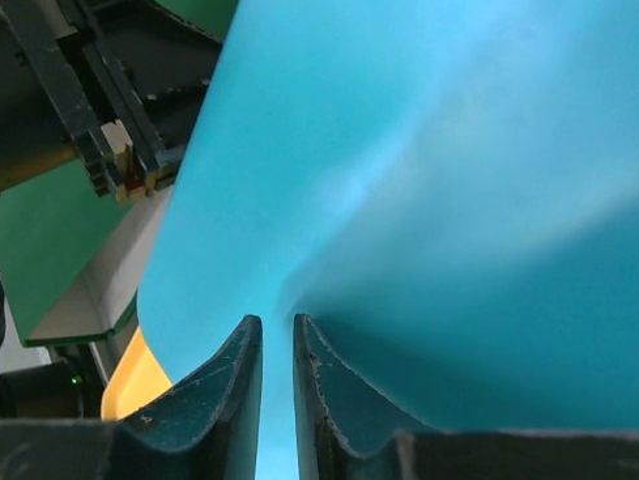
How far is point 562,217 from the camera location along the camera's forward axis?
0.319 feet

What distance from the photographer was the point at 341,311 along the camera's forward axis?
0.137m

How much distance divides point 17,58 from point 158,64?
4.9 centimetres

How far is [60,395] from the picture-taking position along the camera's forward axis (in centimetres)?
40.1

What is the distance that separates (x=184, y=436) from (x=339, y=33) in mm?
104

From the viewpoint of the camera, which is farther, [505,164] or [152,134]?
[152,134]

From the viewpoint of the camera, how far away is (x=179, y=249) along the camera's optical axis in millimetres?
186

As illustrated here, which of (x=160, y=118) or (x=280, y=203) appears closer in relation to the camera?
(x=280, y=203)

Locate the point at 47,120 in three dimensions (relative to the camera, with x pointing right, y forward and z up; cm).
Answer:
(-9.3, 17.0, 4.1)

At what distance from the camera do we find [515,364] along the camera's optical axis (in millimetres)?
107

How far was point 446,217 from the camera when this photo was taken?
114mm

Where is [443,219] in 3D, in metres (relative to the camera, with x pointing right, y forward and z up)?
(0.027, 0.114, 0.005)

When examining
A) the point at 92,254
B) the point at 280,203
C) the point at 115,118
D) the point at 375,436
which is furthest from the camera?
the point at 92,254

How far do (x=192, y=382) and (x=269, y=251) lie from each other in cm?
6.7

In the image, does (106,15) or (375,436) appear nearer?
(375,436)

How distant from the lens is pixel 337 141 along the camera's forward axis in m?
0.133

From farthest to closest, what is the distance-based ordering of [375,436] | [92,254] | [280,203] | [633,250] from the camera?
[92,254] → [280,203] → [633,250] → [375,436]

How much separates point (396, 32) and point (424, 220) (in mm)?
44

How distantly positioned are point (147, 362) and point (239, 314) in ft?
0.715

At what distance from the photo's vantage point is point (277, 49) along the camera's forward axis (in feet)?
0.475

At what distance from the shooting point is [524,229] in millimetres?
102

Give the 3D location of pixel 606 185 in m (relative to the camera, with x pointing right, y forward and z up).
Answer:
(0.050, 0.092, 0.009)

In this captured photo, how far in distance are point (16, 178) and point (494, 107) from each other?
163 mm
